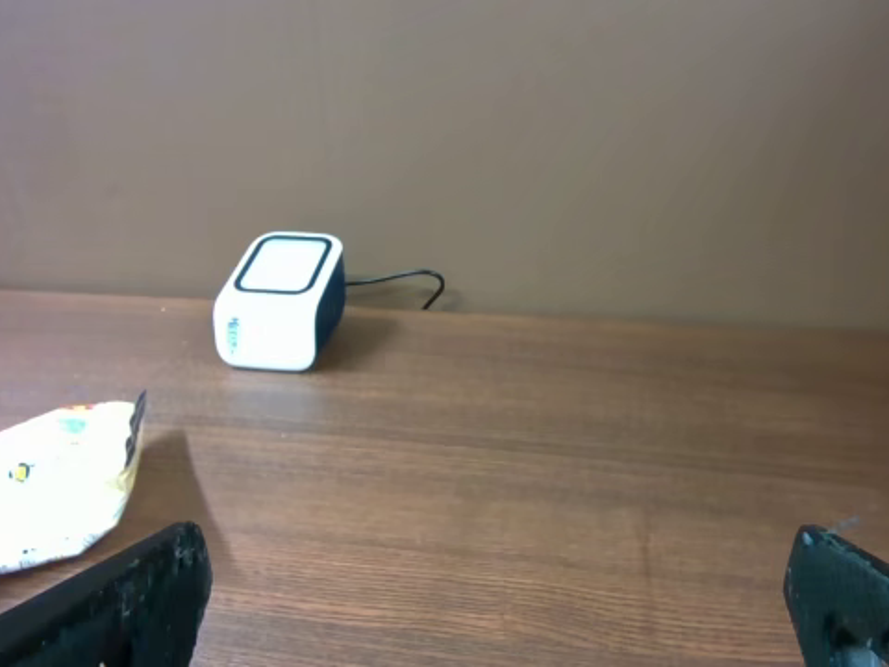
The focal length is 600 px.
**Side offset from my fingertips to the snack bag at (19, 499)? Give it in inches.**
Left by 9.9 in.

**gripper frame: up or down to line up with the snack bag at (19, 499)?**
Down.

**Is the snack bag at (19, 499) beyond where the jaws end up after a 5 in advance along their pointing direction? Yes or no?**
Yes.

